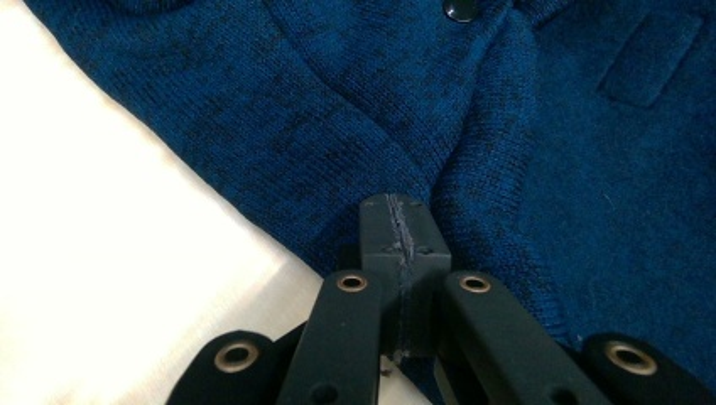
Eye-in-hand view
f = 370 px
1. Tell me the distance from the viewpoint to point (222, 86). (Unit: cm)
12.8 centimetres.
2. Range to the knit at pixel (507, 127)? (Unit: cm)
10.6 centimetres.
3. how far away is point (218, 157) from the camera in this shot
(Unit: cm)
12.1 centimetres.
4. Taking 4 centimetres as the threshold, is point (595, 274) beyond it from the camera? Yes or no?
Yes.
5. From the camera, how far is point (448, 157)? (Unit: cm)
10.6 centimetres.
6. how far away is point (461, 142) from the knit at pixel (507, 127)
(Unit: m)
0.014 metres.
